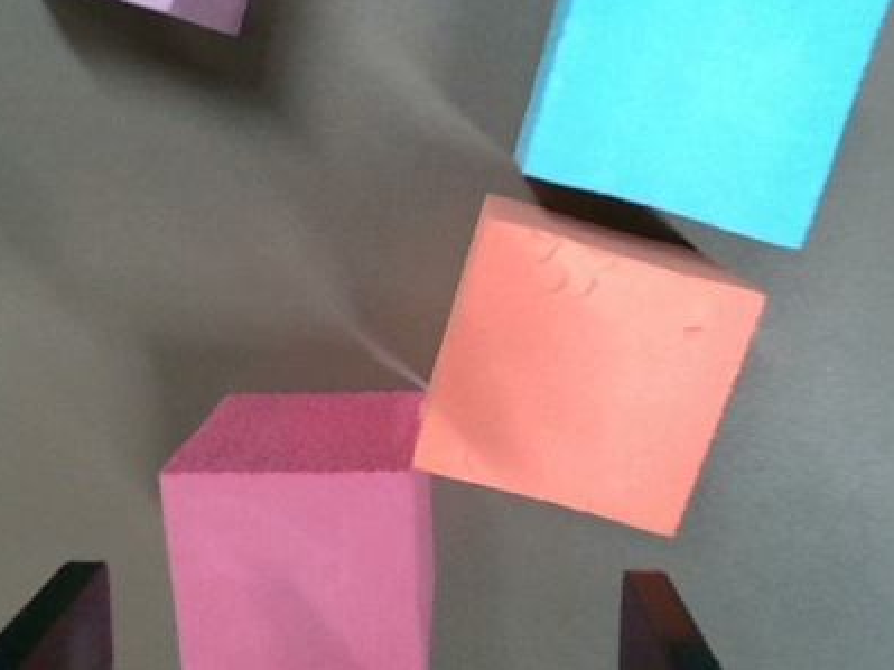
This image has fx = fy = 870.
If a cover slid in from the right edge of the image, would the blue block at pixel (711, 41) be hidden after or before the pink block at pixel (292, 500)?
Before

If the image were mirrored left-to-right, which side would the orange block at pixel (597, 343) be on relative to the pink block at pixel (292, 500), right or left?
Left

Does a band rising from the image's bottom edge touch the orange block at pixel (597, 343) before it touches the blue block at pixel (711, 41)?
Yes

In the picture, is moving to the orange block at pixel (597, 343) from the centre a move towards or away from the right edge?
Towards

